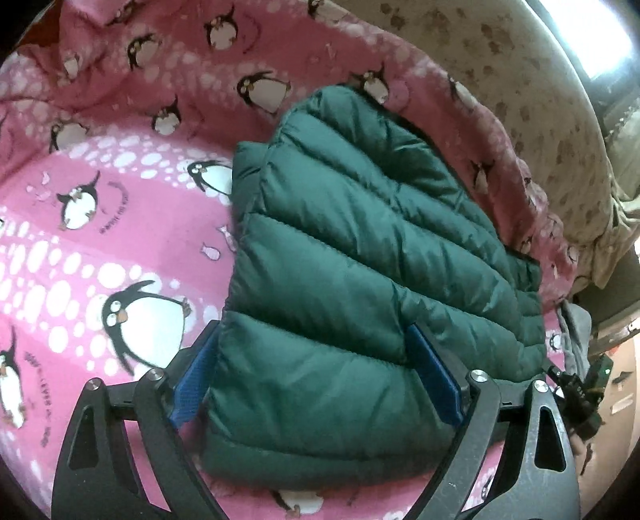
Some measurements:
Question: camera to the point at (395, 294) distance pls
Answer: ~109 millimetres.

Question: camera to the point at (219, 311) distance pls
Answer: ~134 millimetres.

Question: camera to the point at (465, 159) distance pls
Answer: ~258 millimetres.

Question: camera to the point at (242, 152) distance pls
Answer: ~167 millimetres.

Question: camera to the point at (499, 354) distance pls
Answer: ~123 millimetres.

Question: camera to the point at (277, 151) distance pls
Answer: ~116 millimetres.

